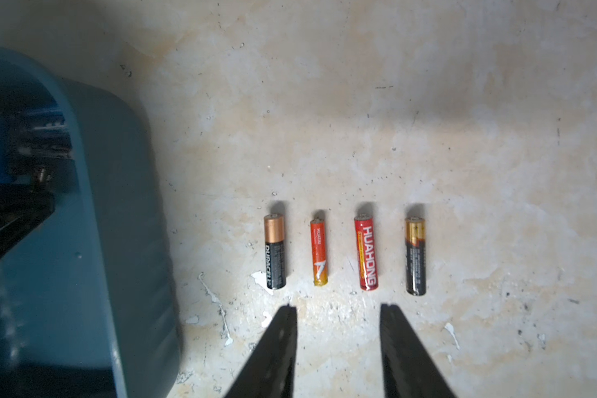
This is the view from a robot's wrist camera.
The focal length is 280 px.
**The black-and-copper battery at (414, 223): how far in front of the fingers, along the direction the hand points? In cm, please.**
9.0 cm.

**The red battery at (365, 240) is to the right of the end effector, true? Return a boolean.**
True

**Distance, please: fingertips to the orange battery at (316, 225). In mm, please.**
100 mm.

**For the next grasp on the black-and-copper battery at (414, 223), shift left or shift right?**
Right.

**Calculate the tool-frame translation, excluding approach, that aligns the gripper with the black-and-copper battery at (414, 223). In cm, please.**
5.6 cm right and 2.9 cm down.

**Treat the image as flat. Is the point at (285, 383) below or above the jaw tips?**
Below.

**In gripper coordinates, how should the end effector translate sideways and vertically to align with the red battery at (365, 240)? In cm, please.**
2.3 cm right and 3.9 cm down.

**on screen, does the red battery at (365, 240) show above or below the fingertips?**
Above.

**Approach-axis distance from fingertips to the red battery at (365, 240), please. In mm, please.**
86 mm.

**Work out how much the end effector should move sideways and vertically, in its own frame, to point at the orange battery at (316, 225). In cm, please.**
1.1 cm left and 3.3 cm down.

